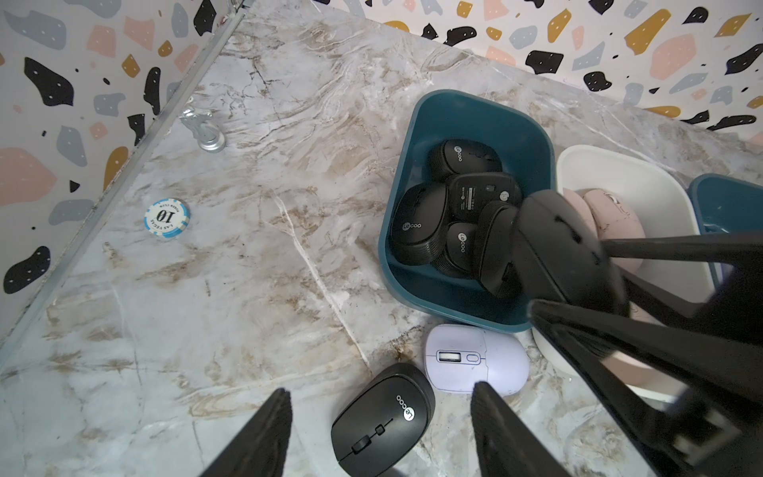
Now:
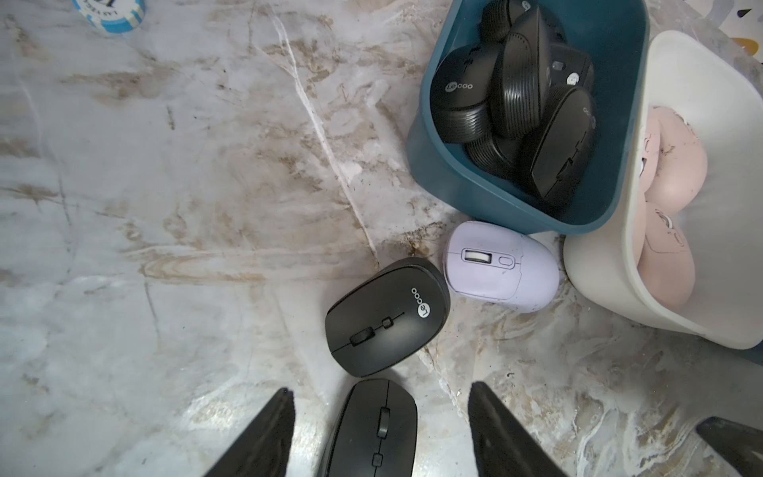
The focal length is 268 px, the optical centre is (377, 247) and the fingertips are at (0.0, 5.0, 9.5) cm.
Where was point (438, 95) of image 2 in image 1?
[397, 232]
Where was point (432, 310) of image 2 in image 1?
[416, 412]
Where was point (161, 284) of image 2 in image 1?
[204, 420]
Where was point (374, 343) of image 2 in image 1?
[372, 449]
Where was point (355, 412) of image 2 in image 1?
out of view
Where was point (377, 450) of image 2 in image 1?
out of view
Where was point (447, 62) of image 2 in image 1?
[402, 203]
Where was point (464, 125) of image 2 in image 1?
[421, 252]
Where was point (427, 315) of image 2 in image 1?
[412, 418]
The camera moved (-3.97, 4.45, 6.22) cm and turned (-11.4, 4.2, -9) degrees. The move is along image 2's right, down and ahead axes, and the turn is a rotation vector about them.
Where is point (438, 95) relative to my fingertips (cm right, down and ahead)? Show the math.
In image 1: (397, 232)
Lens distortion: small, but non-square pixels can throw off triangulation
Depth ≈ 21.0 cm
Right of the camera ≈ 4.8 cm
Down from the camera ≈ -11.2 cm
From the fingertips = (right, down, depth) - fingertips = (4.8, -11.2, 21.0) - (0.0, 5.0, 9.5) = (4.8, -16.2, 11.5) cm
Between the fingers? no
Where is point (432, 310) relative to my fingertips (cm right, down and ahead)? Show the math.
In image 1: (416, 412)
Lens distortion: small
Corrected for the turn = (416, 412) rotated by (11.4, -4.2, 9) degrees = (374, 347)
Shift in x = 374 - 432 = -58 px
Pixels from centre = 374 - 377 = -3 px
Depth = (focal length × move right - pixels from centre × move ahead) / shift = (268 × (-3.97) - (-3) × 6.22) / (-58) = (-1063.96 - (-18.66)) / (-58) = -1045.3 / (-58) = 18.0 cm
Right of the camera ≈ 3.7 cm
Down from the camera ≈ 3.9 cm
From the fingertips = (right, down, depth) - fingertips = (3.7, 3.9, 18.0) - (0.0, 5.0, 9.5) = (3.7, -1.1, 8.5) cm
Between the fingers? no
